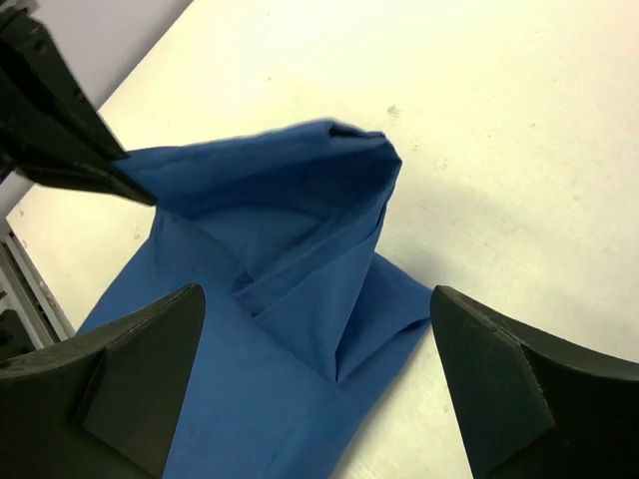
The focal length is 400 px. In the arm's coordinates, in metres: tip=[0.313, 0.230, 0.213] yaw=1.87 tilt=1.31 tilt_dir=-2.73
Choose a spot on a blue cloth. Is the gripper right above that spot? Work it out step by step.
Blue cloth: at (278, 308)
Going straight down, the gripper lands at: (405, 356)
Gap right in the picture ≈ -0.082 m
Gap up in the picture ≈ 0.033 m
Picture right, in the arm's axes = (cos(yaw), sin(yaw)) = (cos(1.87), sin(1.87)) = (-0.295, 0.956)
Picture up, in the arm's axes = (-sin(yaw), cos(yaw)) = (-0.956, -0.295)
Move = gap right × picture right + gap up × picture up = -0.082 × (-0.295, 0.956) + 0.033 × (-0.956, -0.295) = (-0.007, -0.088) m
New position = tip + move = (0.313, 0.230) + (-0.007, -0.088) = (0.306, 0.142) m
Length of the move = √((-0.007)² + (-0.088)²) = 0.088 m
Lined up (within 0.02 m)? 0.088 ≥ 0.02, so no
